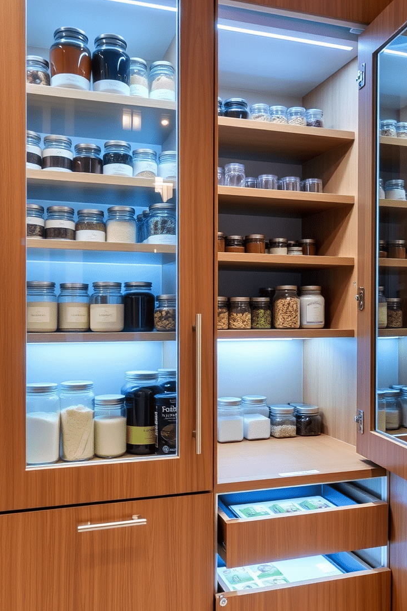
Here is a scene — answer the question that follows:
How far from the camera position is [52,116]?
1.47m

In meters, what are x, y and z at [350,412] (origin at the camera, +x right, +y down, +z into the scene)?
(0.54, 0.39, 1.91)

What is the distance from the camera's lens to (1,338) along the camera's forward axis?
52.8 inches

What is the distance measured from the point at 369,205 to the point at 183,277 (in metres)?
0.66

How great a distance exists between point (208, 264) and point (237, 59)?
3.10 ft

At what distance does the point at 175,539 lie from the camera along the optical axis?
1.45 meters

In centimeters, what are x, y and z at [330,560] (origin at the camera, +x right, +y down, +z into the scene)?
(44, 88, 176)

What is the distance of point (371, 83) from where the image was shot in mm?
1713

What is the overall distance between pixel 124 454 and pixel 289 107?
1.65 meters

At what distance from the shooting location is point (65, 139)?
1.49m

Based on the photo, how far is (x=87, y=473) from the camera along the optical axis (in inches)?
54.8

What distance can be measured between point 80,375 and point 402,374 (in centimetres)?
91

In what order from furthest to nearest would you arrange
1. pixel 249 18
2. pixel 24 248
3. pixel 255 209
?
pixel 255 209 > pixel 249 18 > pixel 24 248

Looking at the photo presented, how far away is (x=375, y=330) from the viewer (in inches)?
65.0

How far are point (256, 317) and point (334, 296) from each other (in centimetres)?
34

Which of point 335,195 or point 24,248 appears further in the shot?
point 335,195

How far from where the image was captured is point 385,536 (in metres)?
1.62

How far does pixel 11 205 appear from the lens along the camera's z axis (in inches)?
53.7

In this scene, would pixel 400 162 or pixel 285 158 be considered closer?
pixel 400 162

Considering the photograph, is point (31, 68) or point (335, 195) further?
point (335, 195)

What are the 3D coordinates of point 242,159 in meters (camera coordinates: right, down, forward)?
(0.16, -0.58, 2.19)

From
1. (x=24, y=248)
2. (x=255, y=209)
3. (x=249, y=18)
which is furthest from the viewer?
(x=255, y=209)

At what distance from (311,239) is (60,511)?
1328mm
